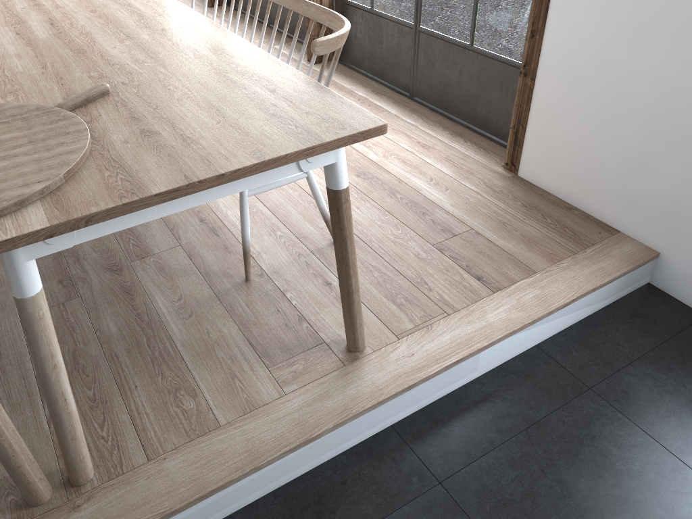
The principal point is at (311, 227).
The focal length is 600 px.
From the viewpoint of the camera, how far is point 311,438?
1.58 metres

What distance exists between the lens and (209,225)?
95.1 inches

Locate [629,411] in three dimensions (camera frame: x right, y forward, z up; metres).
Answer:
(0.95, 1.77, -0.55)

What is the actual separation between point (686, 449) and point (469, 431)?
59 centimetres

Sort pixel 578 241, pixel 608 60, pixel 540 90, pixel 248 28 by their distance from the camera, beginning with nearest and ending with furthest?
pixel 608 60
pixel 578 241
pixel 540 90
pixel 248 28

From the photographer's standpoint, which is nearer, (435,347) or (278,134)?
(278,134)

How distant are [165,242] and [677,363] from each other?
1.83 meters

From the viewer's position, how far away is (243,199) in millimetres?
1983

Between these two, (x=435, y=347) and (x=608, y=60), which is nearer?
(x=435, y=347)

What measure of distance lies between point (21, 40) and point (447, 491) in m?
1.97

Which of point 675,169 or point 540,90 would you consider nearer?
point 675,169

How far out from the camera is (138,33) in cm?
207

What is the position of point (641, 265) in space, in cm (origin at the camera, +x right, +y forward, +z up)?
(118, 213, -13)

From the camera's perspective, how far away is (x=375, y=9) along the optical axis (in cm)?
341

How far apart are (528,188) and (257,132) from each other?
1577 mm

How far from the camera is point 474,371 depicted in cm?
187

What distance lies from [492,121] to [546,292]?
1142mm

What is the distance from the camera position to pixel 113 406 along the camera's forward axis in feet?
5.52

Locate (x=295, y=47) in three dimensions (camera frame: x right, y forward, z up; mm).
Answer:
(-116, 4221, 1271)

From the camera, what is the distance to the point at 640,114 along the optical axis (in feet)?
6.77

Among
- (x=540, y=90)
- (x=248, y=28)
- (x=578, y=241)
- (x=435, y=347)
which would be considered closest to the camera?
(x=435, y=347)

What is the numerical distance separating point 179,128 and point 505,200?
5.11 feet

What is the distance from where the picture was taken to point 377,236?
2.31 meters
